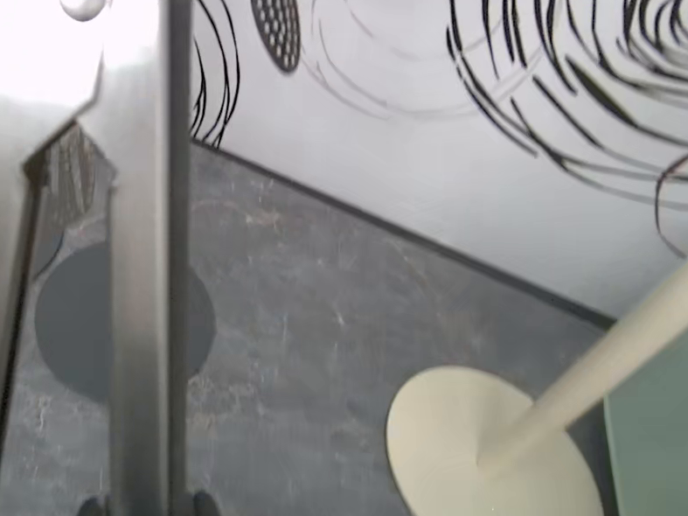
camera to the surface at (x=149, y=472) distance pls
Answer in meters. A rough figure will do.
Depth: 0.07 meters.
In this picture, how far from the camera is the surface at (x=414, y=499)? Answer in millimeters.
The surface at (x=414, y=499) sits about 439 millimeters away.
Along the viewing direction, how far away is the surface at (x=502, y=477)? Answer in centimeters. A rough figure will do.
The surface at (x=502, y=477) sits about 47 centimeters away.
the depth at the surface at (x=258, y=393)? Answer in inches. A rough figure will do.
It's about 18 inches away.
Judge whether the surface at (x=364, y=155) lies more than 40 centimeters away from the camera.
Yes.
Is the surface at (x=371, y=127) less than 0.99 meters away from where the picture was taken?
Yes.
